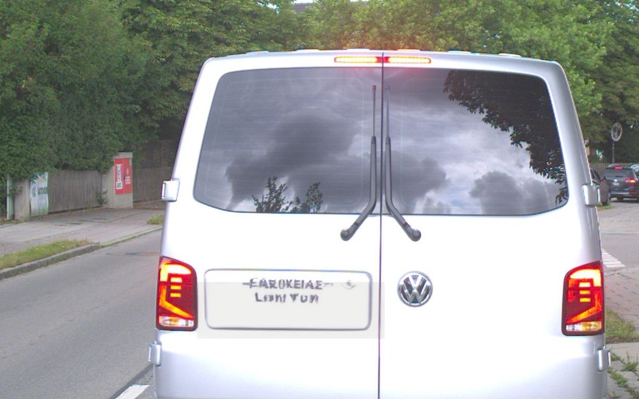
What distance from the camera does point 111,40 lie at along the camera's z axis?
40.0m

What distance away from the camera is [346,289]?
276 inches

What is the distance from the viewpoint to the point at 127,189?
50.2 meters

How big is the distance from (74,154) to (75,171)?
1.04 metres

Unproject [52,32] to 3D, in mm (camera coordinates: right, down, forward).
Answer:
(-5727, -3567, 38800)

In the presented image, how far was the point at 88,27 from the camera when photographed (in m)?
40.2

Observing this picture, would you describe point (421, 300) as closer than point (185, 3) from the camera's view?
Yes

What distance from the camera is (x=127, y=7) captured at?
47911mm

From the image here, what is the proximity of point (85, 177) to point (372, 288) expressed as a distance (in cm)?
3900

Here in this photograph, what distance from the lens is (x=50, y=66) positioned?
39.4 metres

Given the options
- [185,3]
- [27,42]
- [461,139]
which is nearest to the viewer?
[461,139]

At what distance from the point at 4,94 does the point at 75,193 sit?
556 cm

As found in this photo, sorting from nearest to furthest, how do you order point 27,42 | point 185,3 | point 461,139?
1. point 461,139
2. point 27,42
3. point 185,3

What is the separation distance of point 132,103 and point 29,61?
1080 centimetres

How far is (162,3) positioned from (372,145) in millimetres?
45076

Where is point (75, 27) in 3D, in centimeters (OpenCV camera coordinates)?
(-533, -375, 3956)

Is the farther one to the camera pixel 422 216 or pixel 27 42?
pixel 27 42

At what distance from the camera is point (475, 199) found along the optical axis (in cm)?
677

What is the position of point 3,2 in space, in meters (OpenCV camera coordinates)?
(-6.93, -4.30, 39.79)

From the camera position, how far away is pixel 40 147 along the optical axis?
39.9 metres

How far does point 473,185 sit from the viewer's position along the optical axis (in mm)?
6840

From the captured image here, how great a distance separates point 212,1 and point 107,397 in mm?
40861

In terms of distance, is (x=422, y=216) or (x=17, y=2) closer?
(x=422, y=216)
